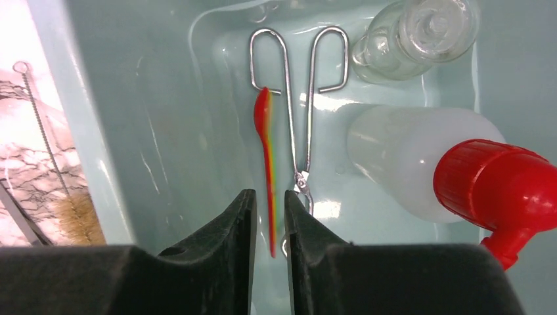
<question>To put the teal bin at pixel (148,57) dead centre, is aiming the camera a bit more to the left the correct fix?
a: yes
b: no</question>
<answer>a</answer>
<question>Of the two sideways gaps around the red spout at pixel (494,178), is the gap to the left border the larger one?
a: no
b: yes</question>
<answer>b</answer>
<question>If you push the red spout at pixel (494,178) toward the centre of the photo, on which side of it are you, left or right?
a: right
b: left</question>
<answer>a</answer>
